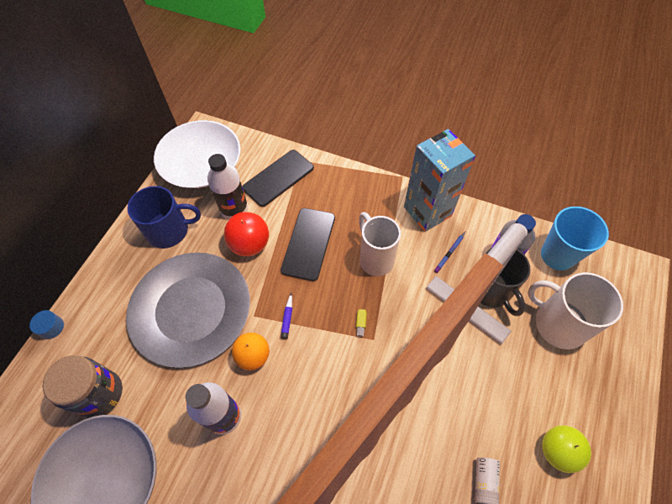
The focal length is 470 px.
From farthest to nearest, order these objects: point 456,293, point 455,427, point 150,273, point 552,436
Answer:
point 150,273 > point 455,427 > point 552,436 > point 456,293

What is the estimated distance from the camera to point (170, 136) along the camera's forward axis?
0.991 meters

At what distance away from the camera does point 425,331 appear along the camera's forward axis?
0.522 metres

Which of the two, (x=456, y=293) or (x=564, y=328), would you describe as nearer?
(x=456, y=293)

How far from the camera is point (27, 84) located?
0.759 meters

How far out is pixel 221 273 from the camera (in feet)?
2.848

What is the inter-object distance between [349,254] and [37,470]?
594mm

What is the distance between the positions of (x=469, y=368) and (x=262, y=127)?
1361 millimetres

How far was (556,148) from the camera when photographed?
178.7 centimetres

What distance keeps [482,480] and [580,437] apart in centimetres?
15.7

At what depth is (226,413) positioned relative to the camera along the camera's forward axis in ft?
2.197

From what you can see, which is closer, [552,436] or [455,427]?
[552,436]

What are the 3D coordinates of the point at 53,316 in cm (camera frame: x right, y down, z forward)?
(-48.8, 11.1, 81.2)

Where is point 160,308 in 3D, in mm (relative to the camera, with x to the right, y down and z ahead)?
(-316, 102, 843)

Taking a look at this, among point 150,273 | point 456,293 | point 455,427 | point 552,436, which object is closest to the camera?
point 456,293

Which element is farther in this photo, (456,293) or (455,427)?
(455,427)

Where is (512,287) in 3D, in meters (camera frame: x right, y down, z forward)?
(0.289, 0.058, 0.767)

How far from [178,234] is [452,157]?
52.0cm

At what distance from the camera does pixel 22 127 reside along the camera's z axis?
0.776 meters

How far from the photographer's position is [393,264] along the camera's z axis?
867 mm

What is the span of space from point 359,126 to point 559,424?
1.366 metres

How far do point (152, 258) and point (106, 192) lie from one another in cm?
23.7

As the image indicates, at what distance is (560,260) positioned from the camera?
0.841 m
